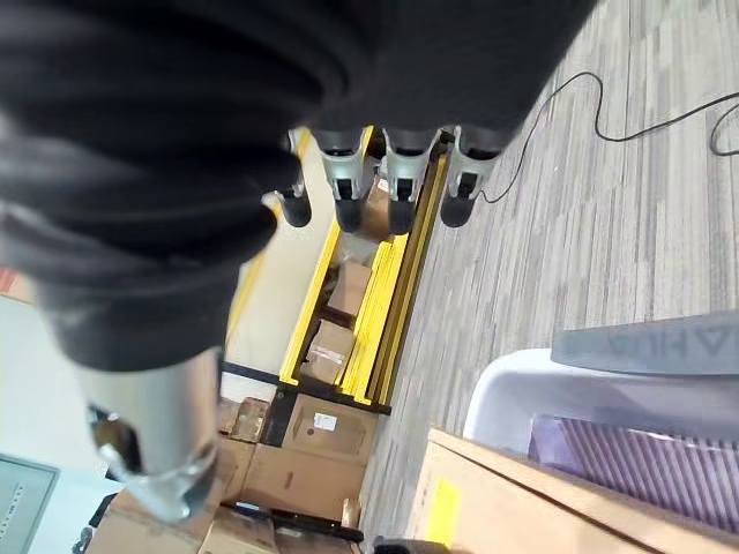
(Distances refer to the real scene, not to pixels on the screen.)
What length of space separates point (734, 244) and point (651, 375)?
66.1cm

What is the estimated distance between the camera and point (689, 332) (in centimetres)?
20.3

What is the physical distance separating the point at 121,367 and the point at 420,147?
0.141 m

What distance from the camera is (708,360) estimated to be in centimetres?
19.1

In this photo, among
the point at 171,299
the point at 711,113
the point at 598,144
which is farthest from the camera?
the point at 598,144

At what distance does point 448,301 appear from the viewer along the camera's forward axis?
1608mm

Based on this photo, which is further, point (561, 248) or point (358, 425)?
point (358, 425)

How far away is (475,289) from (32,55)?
147.8 cm

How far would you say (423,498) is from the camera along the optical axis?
1.035ft

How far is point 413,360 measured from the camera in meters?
1.750

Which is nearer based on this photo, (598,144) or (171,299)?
(171,299)

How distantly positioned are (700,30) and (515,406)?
1106mm

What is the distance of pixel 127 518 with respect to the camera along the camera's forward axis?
1.224 metres

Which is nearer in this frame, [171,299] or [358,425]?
[171,299]

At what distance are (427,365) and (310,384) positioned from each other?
1.921ft

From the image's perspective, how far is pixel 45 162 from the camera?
0.055 metres

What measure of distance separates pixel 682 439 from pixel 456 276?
1.447 m

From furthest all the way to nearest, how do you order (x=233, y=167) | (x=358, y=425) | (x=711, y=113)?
(x=358, y=425)
(x=711, y=113)
(x=233, y=167)

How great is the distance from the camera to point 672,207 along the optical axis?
0.772m

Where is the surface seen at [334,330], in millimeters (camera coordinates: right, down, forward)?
(-93, 181, 1811)

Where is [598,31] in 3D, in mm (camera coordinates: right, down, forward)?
(841, -901, 1227)

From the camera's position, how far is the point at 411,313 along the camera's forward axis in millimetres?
1996

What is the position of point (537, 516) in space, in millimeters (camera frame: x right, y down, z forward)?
(97, 117, 191)
